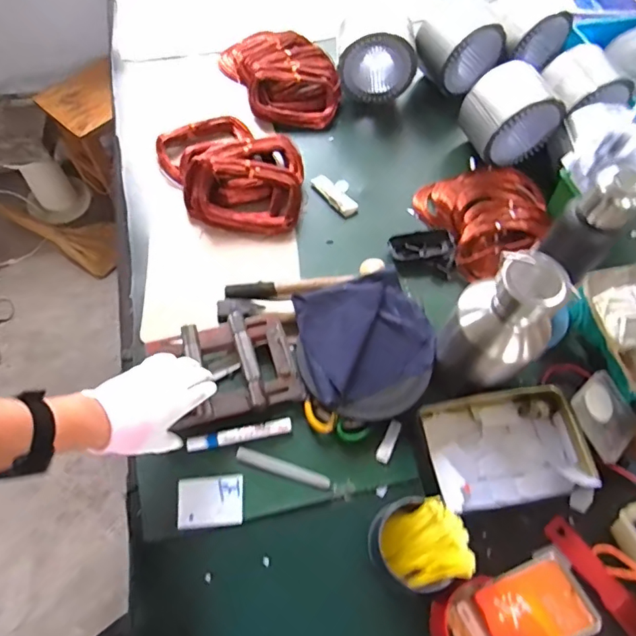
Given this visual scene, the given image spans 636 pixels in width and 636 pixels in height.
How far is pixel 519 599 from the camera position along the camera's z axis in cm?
54.5

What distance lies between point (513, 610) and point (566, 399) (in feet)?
0.915

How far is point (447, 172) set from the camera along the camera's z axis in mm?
1016

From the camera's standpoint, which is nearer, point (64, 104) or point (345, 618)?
point (345, 618)

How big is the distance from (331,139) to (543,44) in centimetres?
48.5

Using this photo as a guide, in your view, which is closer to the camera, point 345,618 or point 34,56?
point 345,618

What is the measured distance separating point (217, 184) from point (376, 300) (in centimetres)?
36.3

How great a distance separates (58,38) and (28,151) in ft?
1.934

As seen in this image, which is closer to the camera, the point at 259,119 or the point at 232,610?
the point at 232,610

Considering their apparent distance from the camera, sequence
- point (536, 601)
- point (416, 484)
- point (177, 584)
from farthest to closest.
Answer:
point (416, 484) > point (177, 584) > point (536, 601)

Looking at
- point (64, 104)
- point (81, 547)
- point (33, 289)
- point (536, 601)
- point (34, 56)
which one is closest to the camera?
point (536, 601)

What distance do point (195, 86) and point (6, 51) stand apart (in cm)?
123.8

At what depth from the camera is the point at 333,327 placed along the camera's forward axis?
70.8 cm

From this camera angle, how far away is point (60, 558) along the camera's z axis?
1281 millimetres

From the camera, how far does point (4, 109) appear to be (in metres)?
1.477

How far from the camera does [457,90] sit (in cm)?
103.7

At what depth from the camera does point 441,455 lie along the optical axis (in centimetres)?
66.7

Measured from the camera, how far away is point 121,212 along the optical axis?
34.09 inches

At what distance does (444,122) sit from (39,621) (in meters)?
1.531

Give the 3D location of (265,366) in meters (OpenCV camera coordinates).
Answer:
(-0.079, 0.073, 0.741)

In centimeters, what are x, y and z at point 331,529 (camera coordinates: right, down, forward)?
(1.8, 27.8, 64.5)

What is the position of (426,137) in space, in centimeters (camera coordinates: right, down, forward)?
(23.7, -39.3, 106.9)

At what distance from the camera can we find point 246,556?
61.9 cm
